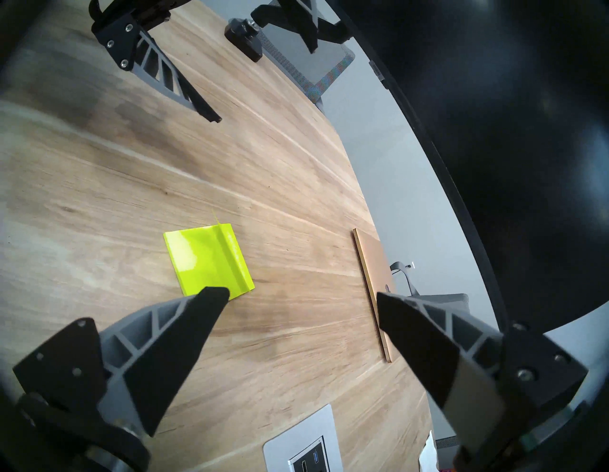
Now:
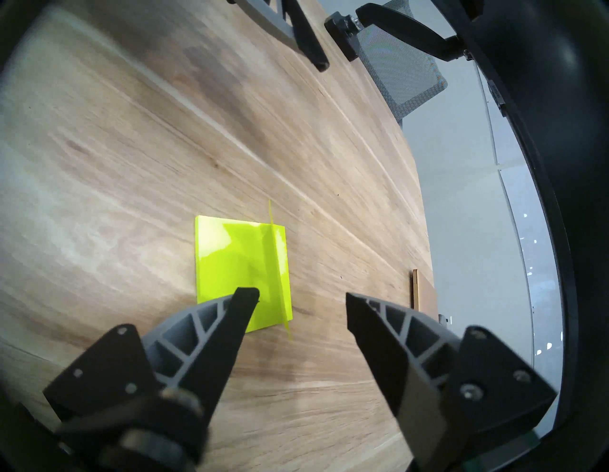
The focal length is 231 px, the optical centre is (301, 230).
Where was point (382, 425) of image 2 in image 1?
[358, 357]
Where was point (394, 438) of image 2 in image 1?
[374, 367]
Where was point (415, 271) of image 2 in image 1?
[355, 230]
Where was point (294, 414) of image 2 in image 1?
[277, 355]
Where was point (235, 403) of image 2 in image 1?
[230, 353]
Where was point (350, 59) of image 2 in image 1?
[255, 60]
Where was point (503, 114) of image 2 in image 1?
[386, 88]
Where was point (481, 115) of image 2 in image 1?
hidden
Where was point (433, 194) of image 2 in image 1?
[370, 156]
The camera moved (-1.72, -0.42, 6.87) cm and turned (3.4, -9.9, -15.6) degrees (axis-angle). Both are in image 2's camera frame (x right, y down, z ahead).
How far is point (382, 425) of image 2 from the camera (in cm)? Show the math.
Match in image 1: (358, 357)
Lens distortion: too large to triangulate
Depth ≈ 27.1 cm
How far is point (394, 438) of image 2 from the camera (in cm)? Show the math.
Match in image 1: (374, 367)
Lens distortion: too large to triangulate
Depth ≈ 29.2 cm
